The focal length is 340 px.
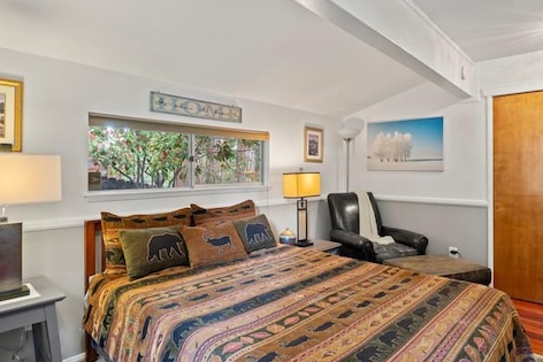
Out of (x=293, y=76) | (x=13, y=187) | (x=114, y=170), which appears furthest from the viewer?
(x=293, y=76)

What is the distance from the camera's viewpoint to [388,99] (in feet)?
14.4

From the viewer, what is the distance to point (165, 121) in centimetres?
282

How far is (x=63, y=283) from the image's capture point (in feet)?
7.56

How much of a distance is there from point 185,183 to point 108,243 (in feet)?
3.07

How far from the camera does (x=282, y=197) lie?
3895 millimetres

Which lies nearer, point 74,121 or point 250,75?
point 74,121

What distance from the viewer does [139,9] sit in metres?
1.96

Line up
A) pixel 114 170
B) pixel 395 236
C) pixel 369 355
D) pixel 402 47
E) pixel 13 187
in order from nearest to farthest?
pixel 369 355 → pixel 13 187 → pixel 402 47 → pixel 114 170 → pixel 395 236

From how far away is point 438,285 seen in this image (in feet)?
7.05

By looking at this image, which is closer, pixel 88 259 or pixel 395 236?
pixel 88 259

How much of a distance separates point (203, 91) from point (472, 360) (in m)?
2.66

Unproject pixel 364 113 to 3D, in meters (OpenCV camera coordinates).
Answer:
(1.25, -0.93, 4.63)

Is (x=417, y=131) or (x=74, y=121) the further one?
(x=417, y=131)

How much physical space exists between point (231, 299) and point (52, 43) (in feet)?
6.29

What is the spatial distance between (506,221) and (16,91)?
4.45 metres

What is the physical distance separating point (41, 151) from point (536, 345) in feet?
12.6

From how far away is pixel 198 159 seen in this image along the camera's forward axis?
3.20 metres

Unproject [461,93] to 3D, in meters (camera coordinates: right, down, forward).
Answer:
(1.92, -0.89, 3.46)

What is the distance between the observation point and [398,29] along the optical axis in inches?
85.0

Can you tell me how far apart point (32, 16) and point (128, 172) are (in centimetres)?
126

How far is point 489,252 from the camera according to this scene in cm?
375

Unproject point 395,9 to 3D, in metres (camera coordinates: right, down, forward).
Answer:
(0.78, -1.08, 2.13)
